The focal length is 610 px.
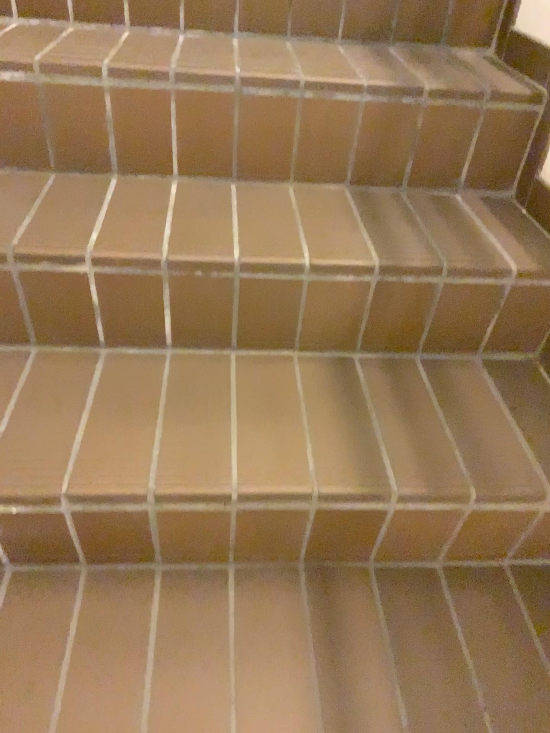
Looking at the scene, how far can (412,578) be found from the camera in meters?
0.90

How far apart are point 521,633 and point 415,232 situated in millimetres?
628

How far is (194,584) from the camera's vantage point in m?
0.87

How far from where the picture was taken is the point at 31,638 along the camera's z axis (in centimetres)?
79

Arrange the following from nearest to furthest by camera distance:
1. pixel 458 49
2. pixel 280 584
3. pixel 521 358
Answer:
pixel 280 584
pixel 521 358
pixel 458 49

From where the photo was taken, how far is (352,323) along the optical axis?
3.22 feet

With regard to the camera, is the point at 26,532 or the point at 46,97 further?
the point at 46,97

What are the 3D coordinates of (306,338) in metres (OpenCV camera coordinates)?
(0.05, -0.03, 1.00)

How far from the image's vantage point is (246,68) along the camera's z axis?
1.10m

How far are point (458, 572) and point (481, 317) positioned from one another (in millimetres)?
400

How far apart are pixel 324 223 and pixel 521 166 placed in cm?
39

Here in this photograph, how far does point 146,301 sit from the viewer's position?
36.1 inches

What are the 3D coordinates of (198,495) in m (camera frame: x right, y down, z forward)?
(-0.10, 0.17, 0.77)

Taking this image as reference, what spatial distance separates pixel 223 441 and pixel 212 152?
53cm

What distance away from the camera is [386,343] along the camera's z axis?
1021mm

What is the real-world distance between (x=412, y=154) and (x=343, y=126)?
0.14m

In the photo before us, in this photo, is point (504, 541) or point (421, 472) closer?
point (421, 472)

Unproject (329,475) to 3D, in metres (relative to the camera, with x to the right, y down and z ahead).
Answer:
(0.07, 0.15, 0.80)

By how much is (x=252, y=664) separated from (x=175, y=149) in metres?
0.82

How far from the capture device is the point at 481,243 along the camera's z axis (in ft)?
3.29

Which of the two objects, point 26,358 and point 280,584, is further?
point 26,358

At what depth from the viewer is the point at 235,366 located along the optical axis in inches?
38.4

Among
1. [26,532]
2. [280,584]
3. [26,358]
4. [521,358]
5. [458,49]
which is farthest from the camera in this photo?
[458,49]
